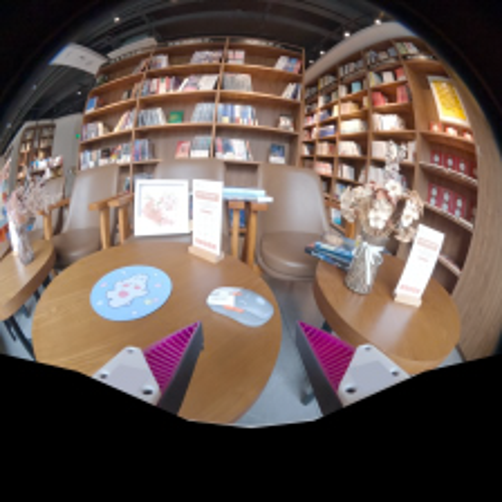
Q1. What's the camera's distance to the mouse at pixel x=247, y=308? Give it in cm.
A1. The mouse at pixel x=247, y=308 sits about 33 centimetres away.

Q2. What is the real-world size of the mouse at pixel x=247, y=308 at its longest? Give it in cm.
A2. Somewhere around 12 centimetres.

